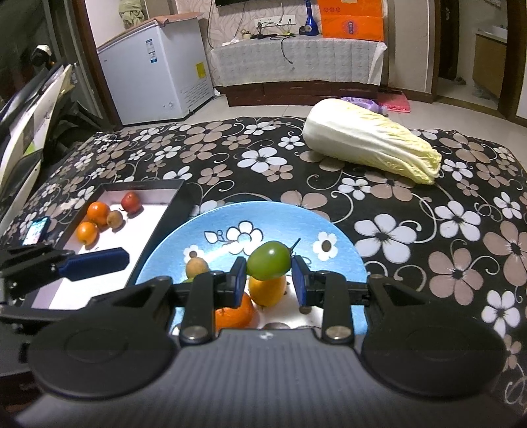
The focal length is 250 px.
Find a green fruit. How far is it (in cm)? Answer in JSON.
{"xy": [269, 262], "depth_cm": 14.0}
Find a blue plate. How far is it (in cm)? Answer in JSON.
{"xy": [231, 230], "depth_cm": 26.0}
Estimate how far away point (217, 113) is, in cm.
180.5
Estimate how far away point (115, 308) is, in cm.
5.8
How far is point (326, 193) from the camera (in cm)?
30.6
